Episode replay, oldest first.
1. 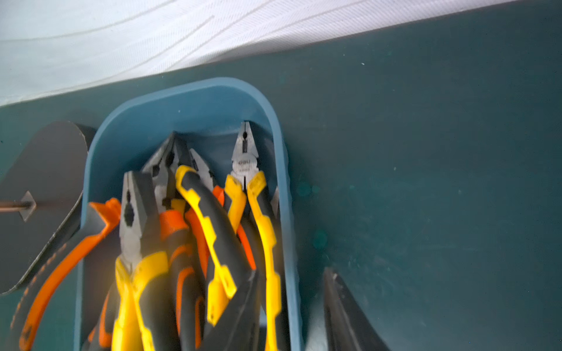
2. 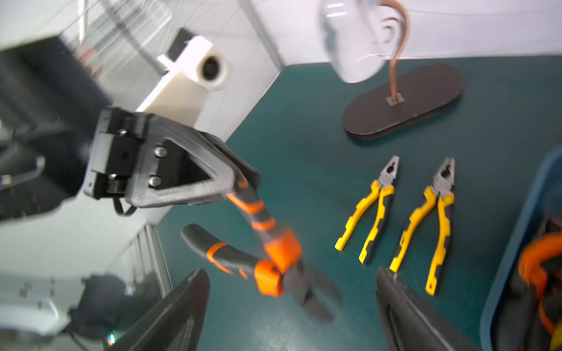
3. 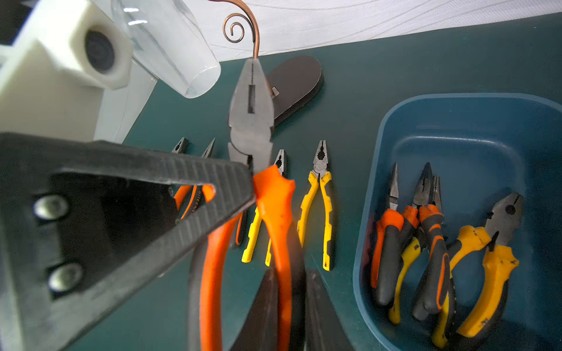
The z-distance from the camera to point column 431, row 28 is 14.4 in.
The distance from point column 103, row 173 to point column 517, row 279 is 12.8 in.
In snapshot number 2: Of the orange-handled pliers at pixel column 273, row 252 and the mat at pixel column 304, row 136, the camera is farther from the mat.
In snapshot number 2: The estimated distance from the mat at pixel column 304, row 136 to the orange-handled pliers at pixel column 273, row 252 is 16.0 in.
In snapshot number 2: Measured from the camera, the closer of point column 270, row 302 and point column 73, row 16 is point column 270, row 302.
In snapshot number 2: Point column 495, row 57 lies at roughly 14.5 in from the camera.
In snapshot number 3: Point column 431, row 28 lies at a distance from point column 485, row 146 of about 9.9 in.
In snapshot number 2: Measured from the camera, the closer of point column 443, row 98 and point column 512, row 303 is point column 512, row 303.
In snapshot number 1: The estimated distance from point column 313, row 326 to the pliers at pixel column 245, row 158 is 5.8 in.
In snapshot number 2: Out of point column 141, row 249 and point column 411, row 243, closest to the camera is point column 411, row 243.
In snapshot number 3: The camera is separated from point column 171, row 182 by 3.0 in.
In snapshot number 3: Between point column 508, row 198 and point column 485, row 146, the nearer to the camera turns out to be point column 508, row 198.
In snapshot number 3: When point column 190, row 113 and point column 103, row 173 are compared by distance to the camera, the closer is point column 103, row 173.
